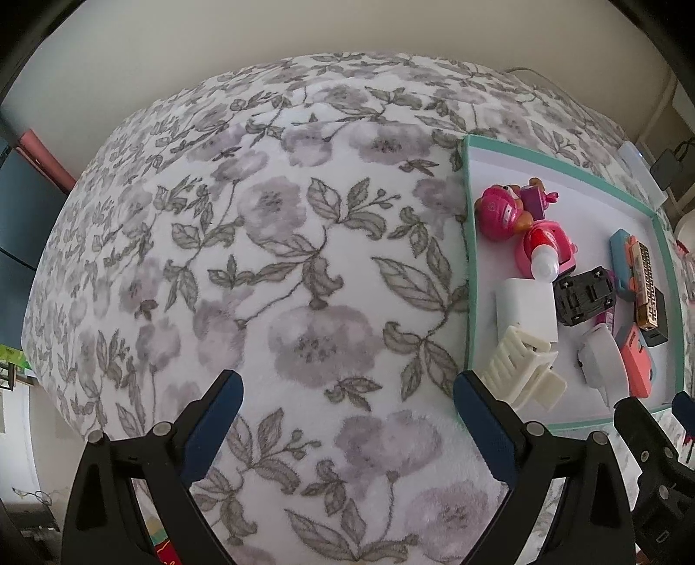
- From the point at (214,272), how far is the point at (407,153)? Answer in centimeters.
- Approximately 20.7 cm.
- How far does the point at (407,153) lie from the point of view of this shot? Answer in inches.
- Approximately 8.8 in.
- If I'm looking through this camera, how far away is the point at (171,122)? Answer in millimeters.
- Approximately 331 mm.
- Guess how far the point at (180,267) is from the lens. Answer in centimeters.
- Approximately 21.6 cm.
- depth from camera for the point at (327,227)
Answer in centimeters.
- Approximately 20.7 cm.
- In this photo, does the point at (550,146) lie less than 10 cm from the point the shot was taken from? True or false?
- False.
